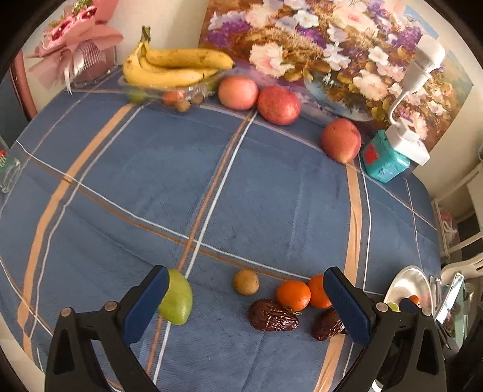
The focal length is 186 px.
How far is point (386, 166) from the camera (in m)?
0.270
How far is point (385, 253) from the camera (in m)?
0.235
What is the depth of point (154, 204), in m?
0.196
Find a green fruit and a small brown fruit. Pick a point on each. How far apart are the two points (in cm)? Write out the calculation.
Green fruit: at (178, 299), depth ≈ 13.8 cm
Small brown fruit: at (245, 281), depth ≈ 16.7 cm
Offset across the image ≈ 5.8 cm
Depth offset = 16.7 − 13.8 = 2.9 cm
Straight-line distance = √(offset across the image² + depth offset²) = √(5.8² + 2.9²) = 6.5 cm
